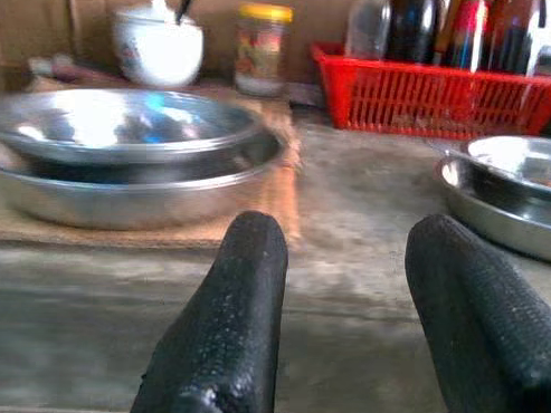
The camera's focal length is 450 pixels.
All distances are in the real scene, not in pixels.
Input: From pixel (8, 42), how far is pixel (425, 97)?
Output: Close to 60.8 centimeters.
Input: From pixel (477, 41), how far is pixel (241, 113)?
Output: Close to 33.5 centimeters.
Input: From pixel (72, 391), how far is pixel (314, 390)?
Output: Close to 12.1 centimeters.
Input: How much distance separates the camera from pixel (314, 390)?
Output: About 22.9 centimeters.
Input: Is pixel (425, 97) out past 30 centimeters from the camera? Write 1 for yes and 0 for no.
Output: 1
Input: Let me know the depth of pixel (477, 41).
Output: It's about 50.5 centimeters away.
